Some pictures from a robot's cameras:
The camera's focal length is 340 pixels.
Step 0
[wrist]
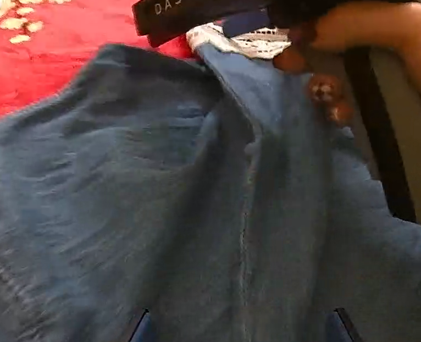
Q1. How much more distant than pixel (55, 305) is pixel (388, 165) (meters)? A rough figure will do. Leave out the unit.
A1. 0.02

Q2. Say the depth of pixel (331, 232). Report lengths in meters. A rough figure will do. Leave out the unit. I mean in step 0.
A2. 0.16

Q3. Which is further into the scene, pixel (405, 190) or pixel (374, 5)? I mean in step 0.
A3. pixel (405, 190)

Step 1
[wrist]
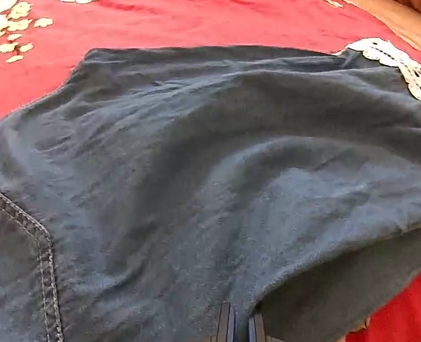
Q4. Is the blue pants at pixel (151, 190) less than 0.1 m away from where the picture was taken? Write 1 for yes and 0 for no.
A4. 0

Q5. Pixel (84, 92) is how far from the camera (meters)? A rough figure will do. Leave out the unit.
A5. 0.21

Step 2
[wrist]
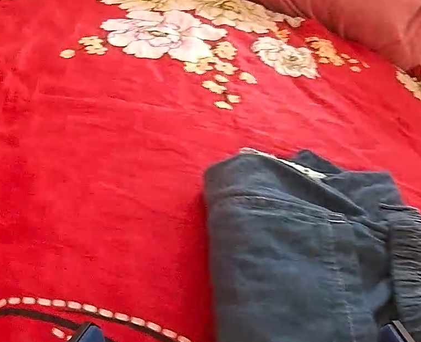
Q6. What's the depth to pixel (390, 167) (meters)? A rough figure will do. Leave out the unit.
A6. 0.35

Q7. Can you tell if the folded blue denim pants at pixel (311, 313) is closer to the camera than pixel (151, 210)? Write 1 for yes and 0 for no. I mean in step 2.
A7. 1

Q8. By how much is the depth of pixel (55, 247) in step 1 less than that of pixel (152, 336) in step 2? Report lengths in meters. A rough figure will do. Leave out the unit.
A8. 0.02

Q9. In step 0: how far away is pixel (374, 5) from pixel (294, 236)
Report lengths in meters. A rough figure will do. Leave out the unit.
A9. 0.10

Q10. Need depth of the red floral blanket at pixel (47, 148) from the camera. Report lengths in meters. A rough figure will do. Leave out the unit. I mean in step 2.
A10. 0.24

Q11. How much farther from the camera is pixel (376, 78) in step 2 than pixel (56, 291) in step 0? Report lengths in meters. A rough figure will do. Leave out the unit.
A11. 0.42

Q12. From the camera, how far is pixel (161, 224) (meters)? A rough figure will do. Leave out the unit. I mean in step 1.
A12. 0.15

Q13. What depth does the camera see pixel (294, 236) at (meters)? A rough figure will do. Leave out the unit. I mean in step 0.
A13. 0.14

